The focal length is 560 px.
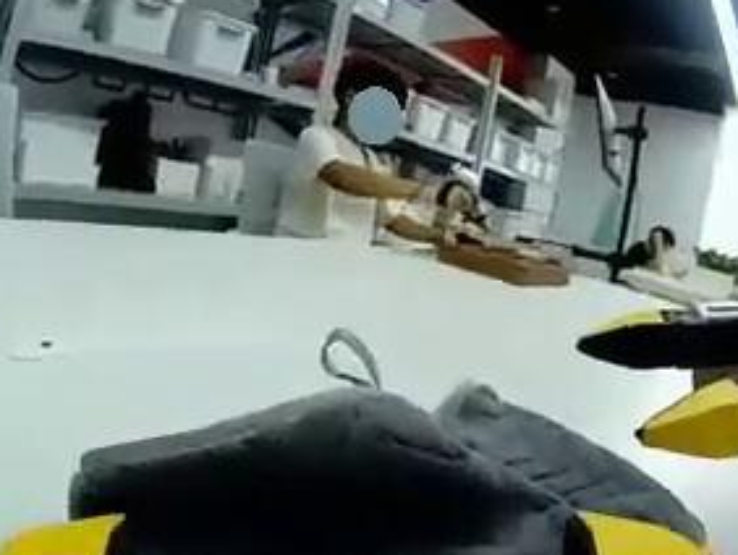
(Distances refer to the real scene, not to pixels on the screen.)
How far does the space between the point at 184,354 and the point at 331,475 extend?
287mm

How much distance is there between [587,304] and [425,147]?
8.277ft

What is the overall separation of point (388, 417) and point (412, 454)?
0.014m

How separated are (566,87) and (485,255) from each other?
398.2 cm

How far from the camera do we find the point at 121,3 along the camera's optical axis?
1842mm

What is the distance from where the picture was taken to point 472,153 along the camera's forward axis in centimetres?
381.9

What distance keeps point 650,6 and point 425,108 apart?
86.79 inches

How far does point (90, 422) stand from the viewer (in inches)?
10.85

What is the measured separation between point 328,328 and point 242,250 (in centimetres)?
42.5

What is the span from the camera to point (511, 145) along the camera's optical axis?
4.230 meters

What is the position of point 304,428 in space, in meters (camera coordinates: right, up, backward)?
(-0.018, -0.044, -0.156)

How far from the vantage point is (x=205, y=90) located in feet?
8.701

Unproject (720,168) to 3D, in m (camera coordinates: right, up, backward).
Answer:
(3.450, 1.054, -4.539)

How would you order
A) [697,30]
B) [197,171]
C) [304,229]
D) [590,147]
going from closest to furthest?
[304,229] → [197,171] → [697,30] → [590,147]

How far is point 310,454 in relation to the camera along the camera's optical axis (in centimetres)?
15.5

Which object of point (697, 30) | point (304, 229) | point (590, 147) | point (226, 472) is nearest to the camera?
point (226, 472)

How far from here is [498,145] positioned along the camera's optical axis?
4120mm

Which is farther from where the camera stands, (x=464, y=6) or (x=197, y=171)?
(x=464, y=6)

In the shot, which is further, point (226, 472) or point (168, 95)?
point (168, 95)

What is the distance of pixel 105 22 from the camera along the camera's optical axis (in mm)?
1887

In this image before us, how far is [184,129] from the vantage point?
2.876 meters

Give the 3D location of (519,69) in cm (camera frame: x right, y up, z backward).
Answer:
(133.5, 182.4, -450.3)

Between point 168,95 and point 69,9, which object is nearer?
point 69,9
